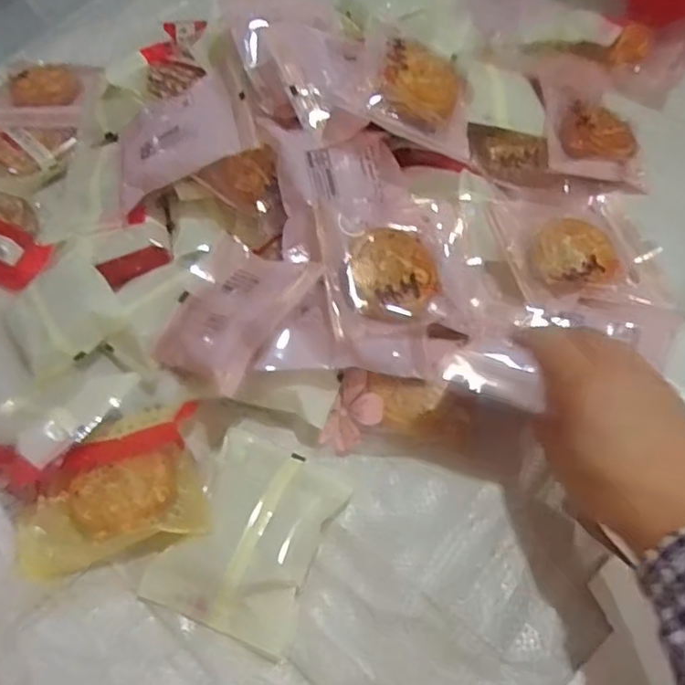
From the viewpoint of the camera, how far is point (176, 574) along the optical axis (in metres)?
0.393

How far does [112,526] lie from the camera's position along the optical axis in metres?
0.391

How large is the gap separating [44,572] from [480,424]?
29.1 centimetres

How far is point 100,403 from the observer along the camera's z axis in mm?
424

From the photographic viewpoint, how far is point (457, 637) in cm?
37.7

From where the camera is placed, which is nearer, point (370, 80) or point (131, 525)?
point (131, 525)

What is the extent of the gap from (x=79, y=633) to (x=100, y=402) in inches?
5.53

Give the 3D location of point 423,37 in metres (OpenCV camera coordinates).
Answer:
(0.068, -0.255, 0.535)

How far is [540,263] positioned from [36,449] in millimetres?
373

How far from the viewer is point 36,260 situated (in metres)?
0.547

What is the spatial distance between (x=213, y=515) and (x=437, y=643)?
154mm

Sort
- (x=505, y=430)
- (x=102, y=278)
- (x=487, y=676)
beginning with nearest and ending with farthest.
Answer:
(x=487, y=676) < (x=505, y=430) < (x=102, y=278)

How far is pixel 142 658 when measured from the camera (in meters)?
0.378

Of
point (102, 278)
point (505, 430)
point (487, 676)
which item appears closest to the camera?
point (487, 676)

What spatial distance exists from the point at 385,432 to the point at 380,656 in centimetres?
13.6

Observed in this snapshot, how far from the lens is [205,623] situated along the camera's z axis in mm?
384

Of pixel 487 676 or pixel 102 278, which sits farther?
pixel 102 278

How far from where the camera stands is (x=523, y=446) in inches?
16.85

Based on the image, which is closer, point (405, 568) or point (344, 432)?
point (405, 568)

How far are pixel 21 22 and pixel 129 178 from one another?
765mm

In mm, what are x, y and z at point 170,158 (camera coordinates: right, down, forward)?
(-139, -148, 514)

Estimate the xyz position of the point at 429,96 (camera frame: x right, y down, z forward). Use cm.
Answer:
(6.7, -19.0, 49.4)

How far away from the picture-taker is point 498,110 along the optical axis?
542mm
